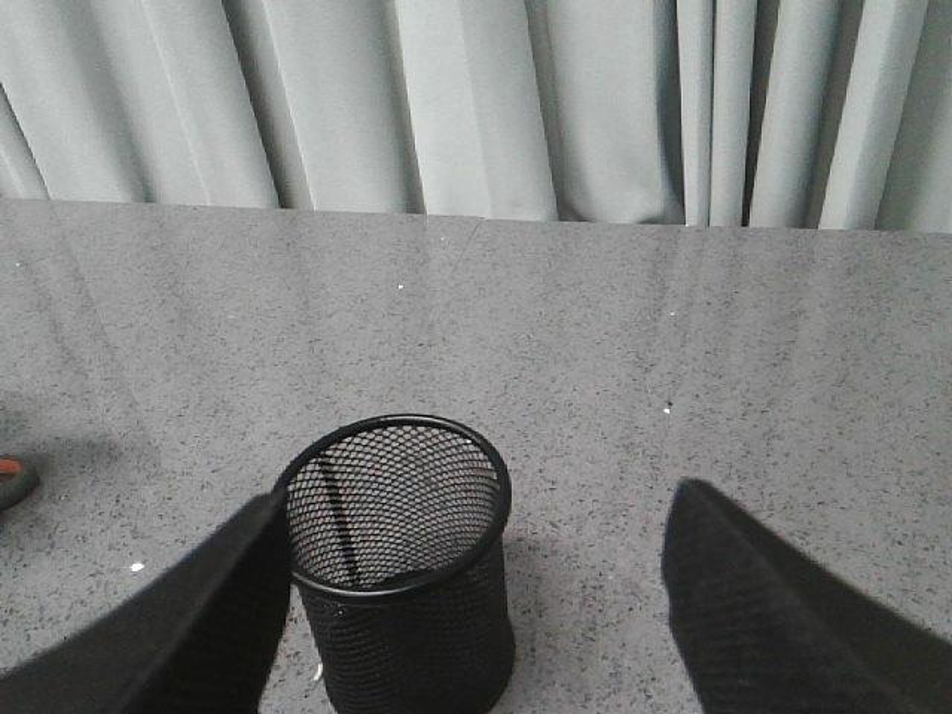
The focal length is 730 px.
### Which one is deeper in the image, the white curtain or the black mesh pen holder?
The white curtain

